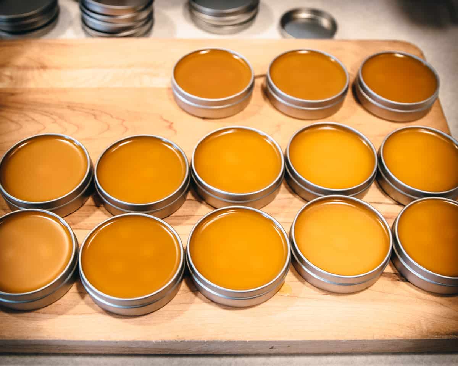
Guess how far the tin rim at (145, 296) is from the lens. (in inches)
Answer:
19.5 in
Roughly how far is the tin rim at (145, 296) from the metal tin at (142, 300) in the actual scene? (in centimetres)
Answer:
0.5 cm
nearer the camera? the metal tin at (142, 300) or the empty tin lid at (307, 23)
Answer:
the metal tin
